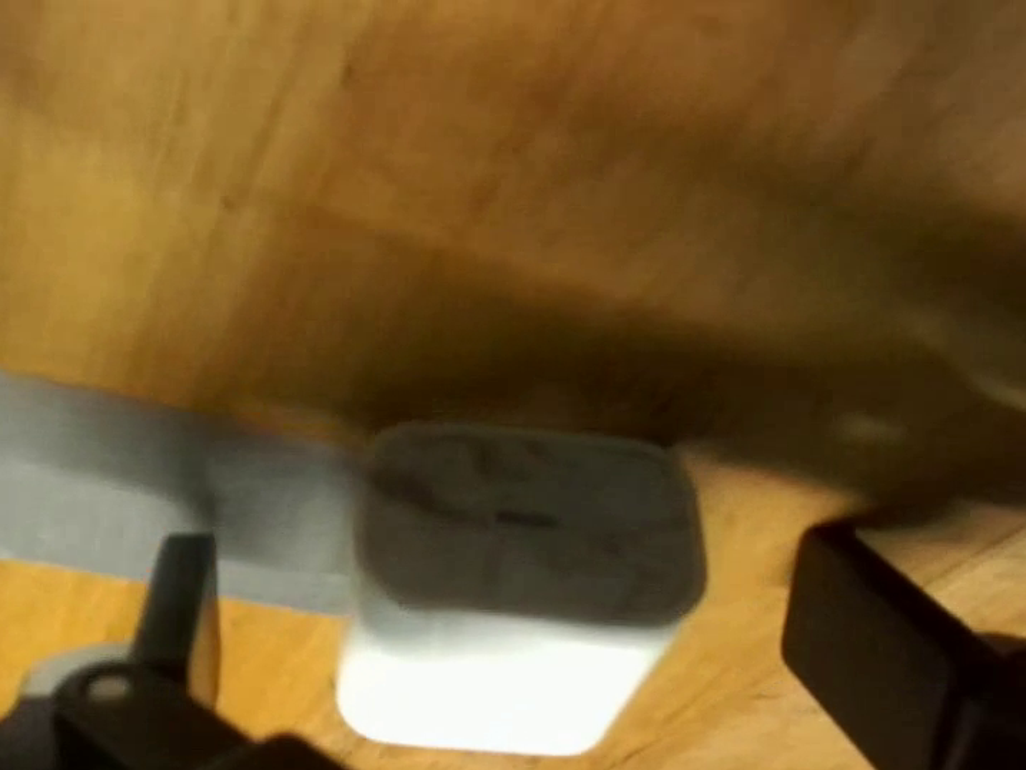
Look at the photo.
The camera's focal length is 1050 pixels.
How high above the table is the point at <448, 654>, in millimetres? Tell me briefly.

Its height is 31 mm.

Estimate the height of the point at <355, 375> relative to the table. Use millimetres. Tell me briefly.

Its height is 0 mm.

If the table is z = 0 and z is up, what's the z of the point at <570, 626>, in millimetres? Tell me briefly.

It's 30 mm up.

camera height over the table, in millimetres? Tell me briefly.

The camera is at 89 mm.

